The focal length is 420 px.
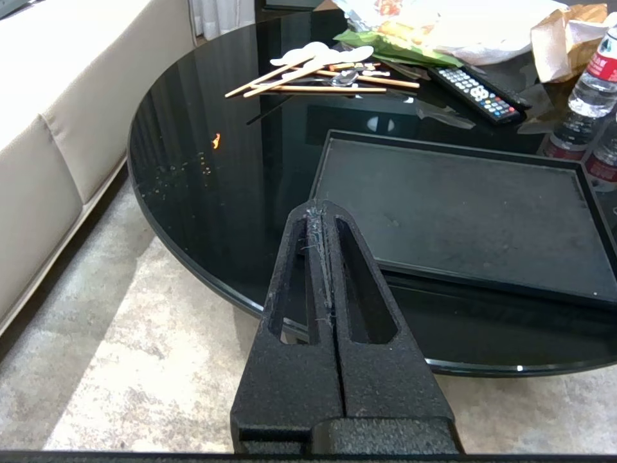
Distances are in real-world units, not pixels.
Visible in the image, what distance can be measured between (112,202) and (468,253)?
1.01m

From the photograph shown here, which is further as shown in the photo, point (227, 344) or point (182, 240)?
point (227, 344)

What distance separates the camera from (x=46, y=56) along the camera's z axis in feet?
3.00

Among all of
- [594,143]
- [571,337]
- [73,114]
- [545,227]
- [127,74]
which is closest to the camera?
[571,337]

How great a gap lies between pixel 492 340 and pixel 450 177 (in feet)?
0.82

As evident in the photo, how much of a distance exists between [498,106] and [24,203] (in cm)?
87.0

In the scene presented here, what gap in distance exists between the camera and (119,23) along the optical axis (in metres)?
1.04

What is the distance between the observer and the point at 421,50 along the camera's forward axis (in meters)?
0.80

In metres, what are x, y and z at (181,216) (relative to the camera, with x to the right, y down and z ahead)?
(-0.163, -0.019, 0.530)

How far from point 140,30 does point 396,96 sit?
30.36 inches

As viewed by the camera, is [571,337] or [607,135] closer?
[571,337]

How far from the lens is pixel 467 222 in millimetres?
533

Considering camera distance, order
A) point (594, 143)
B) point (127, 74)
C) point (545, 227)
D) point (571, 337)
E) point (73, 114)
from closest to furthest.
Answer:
point (571, 337) < point (545, 227) < point (594, 143) < point (73, 114) < point (127, 74)

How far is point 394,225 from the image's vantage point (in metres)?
0.53

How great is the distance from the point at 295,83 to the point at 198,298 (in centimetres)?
52.0

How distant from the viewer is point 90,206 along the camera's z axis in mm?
1005

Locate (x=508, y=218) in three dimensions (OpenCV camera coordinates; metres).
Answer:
(0.247, -0.016, 0.541)

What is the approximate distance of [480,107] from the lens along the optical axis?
0.72m

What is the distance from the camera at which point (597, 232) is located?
20.78 inches

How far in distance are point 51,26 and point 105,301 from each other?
0.70 metres

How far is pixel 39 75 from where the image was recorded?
0.86 metres

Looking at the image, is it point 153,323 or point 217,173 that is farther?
point 153,323

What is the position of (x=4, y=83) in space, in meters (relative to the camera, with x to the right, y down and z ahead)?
(-0.628, -0.305, 0.834)
